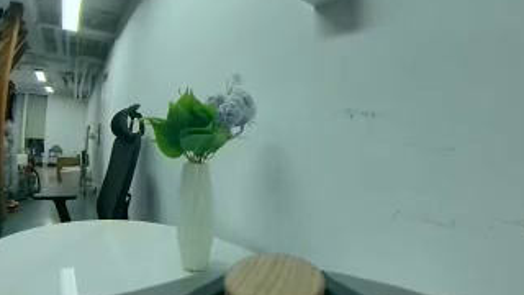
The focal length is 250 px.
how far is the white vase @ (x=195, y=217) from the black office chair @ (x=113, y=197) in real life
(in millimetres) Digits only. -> 904
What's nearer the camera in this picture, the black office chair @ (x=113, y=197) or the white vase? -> white vase
